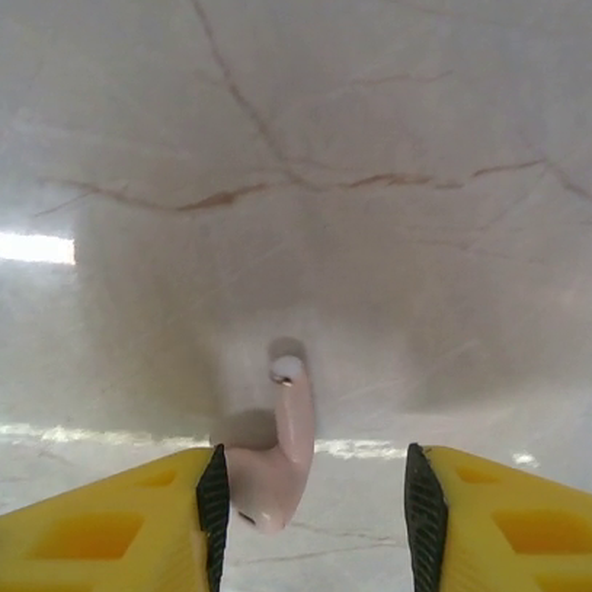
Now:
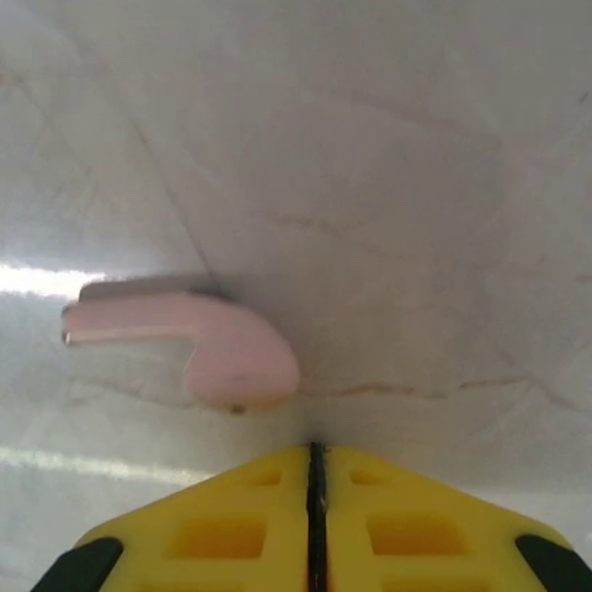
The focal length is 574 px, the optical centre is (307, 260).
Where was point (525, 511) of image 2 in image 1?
[531, 318]
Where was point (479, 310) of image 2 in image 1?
[500, 78]
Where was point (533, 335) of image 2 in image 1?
[552, 108]
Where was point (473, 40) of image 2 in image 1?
out of view
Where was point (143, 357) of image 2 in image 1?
[129, 148]
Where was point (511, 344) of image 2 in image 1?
[529, 119]
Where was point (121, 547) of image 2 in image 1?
on the gripper
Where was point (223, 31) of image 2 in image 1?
out of view
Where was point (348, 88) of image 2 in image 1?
out of view
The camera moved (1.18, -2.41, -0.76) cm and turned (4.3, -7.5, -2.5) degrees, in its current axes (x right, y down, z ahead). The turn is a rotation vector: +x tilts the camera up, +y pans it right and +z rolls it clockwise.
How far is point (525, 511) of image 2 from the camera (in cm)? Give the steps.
Same point in image 1: (531, 318)
Lens distortion: small
Without the rotation = (531, 318) rotated by (-4.3, 7.5, 2.5) degrees = (622, 379)
Parallax in y = 379 - 511 = -132 px
Pixels from centre = 379 - 260 = 119 px
Depth = (focal length * move down - pixels from centre * move ahead) / parallax = (574 * (-2.41) - 119 * (-0.76)) / (-132) = (-1383.34 - (-90.44)) / (-132) = -1292.9 / (-132) = 9.8 cm
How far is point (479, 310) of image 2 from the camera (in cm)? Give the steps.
Same point in image 1: (500, 78)
Lens distortion: small
Without the rotation = (500, 78) rotated by (-4.3, 7.5, 2.5) degrees = (590, 126)
Parallax in y = 126 - 310 = -184 px
Pixels from centre = 126 - 260 = -134 px
Depth = (focal length * move down - pixels from centre * move ahead) / parallax = (574 * (-2.41) - (-134) * (-0.76)) / (-184) = (-1383.34 - 101.84) / (-184) = -1485.18 / (-184) = 8.1 cm
